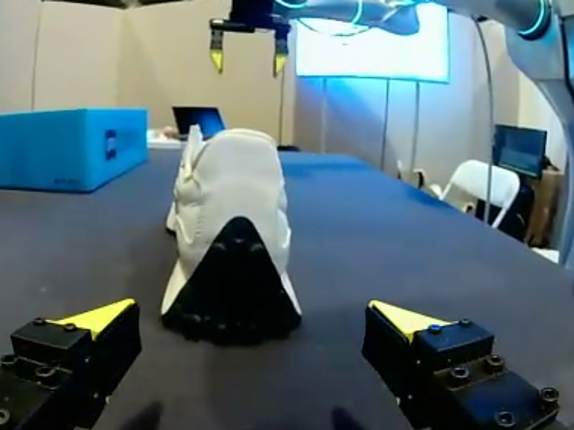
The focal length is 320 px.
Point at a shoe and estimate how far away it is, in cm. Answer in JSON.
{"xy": [228, 294], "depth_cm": 17.2}
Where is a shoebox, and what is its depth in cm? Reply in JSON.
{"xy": [67, 151], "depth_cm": 46.5}
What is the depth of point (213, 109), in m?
2.181
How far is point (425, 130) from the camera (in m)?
2.187
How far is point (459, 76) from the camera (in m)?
2.036
